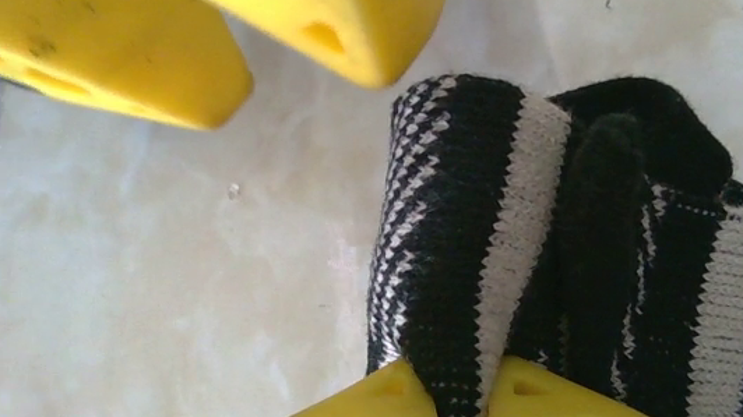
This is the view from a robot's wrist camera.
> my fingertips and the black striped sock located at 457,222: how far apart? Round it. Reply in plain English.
The black striped sock located at 457,222 is located 0.03 metres from the end effector's fingertips.
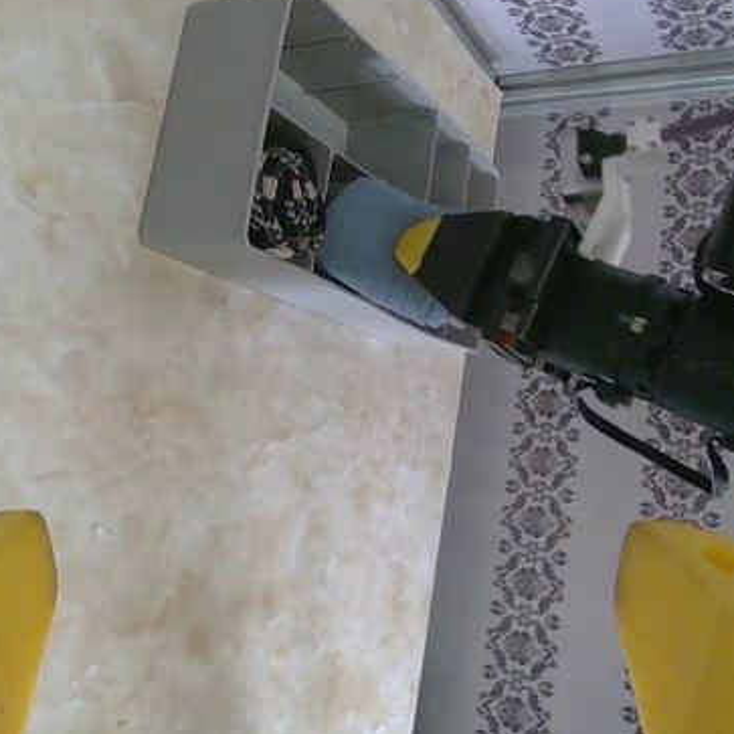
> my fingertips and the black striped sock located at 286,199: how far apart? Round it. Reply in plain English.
The black striped sock located at 286,199 is located 0.34 metres from the end effector's fingertips.
